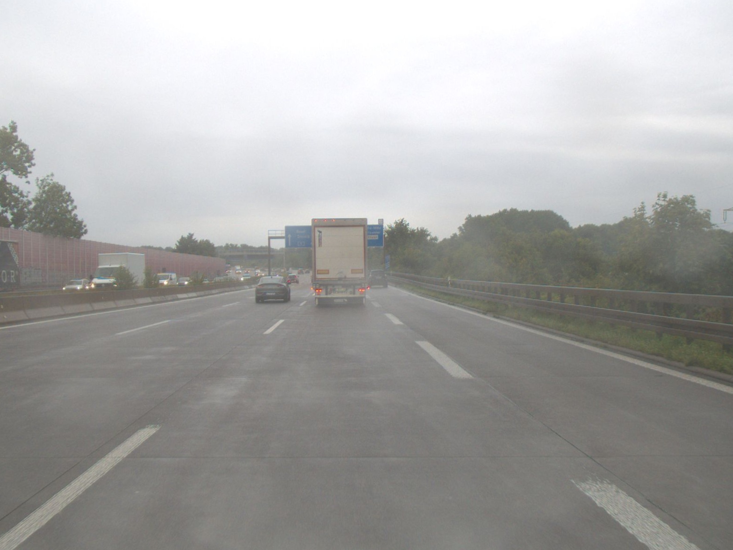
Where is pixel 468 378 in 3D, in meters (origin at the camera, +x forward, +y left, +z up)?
(11.06, -1.49, -1.45)

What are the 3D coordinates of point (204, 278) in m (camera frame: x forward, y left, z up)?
(61.13, 13.21, -0.23)

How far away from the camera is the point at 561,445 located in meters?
6.88

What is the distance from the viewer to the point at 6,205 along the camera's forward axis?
7768cm

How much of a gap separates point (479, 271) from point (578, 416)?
5211cm

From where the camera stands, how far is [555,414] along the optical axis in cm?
831

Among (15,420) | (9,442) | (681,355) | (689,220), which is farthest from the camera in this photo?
(689,220)

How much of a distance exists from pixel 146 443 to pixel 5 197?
7929 cm

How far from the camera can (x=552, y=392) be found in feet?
32.6

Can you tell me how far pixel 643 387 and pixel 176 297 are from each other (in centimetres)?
4258

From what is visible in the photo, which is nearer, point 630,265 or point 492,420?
point 492,420

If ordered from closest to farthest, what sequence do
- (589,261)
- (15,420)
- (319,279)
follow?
(15,420) < (319,279) < (589,261)

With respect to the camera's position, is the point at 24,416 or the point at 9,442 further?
the point at 24,416

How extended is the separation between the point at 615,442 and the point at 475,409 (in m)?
2.10

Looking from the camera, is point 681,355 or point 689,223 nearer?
point 681,355

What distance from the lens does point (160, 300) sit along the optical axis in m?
44.8

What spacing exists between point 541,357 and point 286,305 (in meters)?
20.9

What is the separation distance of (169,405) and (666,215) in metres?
21.0

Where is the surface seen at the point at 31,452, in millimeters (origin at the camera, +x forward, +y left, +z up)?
(6560, 2928, -1474)

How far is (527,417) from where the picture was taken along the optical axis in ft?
26.9

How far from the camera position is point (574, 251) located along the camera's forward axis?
74835mm

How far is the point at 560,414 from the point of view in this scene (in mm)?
8384

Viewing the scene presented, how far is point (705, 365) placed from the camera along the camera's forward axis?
1219 cm
